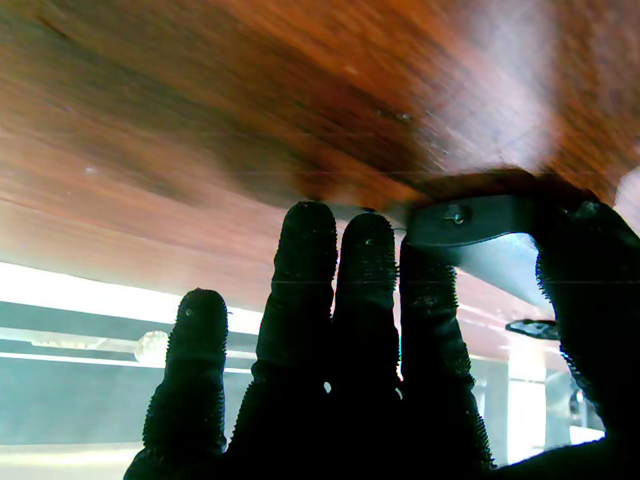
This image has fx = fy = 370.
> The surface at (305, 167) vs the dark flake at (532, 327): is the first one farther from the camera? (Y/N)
N.
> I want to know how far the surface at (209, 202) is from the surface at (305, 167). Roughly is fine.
5 centimeters.
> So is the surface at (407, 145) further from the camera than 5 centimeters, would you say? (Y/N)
Y.
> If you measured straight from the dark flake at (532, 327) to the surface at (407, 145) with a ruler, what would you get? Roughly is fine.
24 centimeters.
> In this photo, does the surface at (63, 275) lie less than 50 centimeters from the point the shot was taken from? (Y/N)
Y.
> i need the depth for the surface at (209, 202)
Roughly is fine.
13 centimeters.
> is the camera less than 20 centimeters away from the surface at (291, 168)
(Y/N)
Y.
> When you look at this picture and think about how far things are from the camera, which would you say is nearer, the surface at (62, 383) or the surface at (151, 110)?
The surface at (151, 110).
